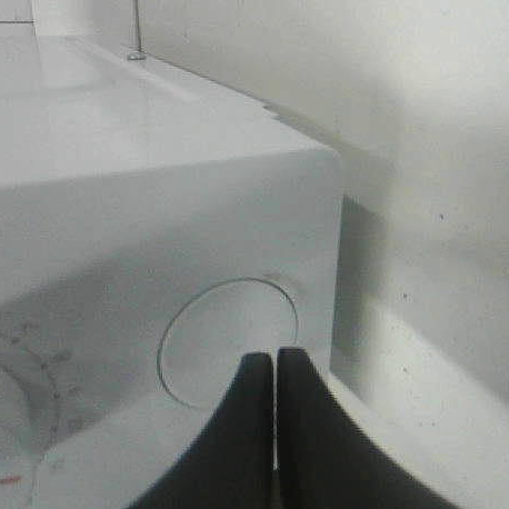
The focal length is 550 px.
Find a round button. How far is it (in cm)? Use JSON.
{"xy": [219, 335], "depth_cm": 12.5}
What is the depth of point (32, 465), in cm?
10.0
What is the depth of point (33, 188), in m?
0.098
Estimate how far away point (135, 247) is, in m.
0.108
